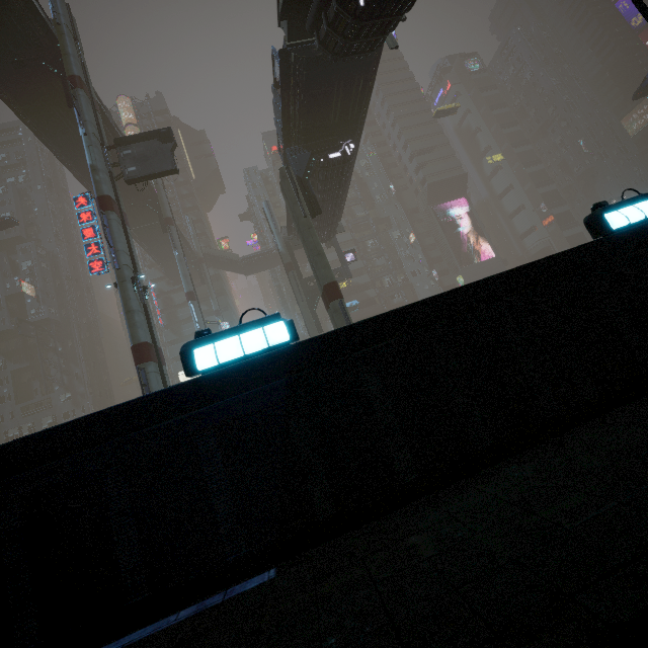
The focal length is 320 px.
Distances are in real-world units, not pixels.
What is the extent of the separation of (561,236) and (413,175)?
38.1 metres

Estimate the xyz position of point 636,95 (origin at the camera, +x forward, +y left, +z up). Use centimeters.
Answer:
(3584, -3456, 2526)

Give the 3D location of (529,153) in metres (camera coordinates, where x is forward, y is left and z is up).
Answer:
(79.94, -50.59, 42.09)

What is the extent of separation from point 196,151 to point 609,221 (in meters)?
81.5

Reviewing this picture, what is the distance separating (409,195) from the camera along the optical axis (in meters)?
70.4

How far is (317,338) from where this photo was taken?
12.5ft

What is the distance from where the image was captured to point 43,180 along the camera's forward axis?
6450cm

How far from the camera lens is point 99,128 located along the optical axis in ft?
67.4

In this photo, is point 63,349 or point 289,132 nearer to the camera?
point 289,132

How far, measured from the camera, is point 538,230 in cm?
7756

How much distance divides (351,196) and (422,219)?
16.0 metres

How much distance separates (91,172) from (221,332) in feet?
69.5

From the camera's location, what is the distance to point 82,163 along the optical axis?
99.0ft

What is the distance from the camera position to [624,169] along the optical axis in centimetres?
7894

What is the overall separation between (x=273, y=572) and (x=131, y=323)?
55.0ft

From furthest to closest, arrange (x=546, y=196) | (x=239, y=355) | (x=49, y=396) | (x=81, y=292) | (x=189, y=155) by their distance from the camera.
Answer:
(x=546, y=196), (x=189, y=155), (x=81, y=292), (x=49, y=396), (x=239, y=355)

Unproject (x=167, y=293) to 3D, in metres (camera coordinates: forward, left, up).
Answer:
(58.78, 28.38, 5.60)

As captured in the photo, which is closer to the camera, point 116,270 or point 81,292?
point 116,270

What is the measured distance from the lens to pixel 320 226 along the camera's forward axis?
98.0ft

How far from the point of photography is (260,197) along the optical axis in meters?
63.9

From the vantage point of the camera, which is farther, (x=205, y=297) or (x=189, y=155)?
(x=189, y=155)

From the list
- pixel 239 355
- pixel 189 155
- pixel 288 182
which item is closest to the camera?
pixel 239 355

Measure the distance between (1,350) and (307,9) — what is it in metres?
71.1
